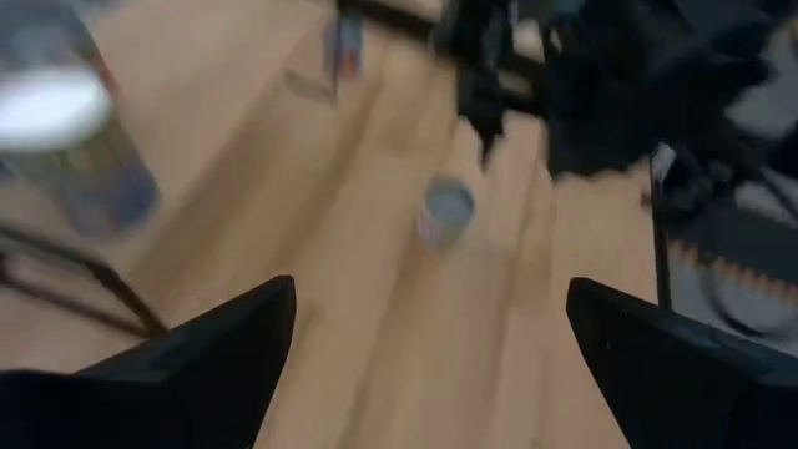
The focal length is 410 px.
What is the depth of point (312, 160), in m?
0.55
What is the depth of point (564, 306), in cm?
50.4
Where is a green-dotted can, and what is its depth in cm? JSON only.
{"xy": [445, 208], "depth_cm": 48.2}
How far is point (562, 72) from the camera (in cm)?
29.6
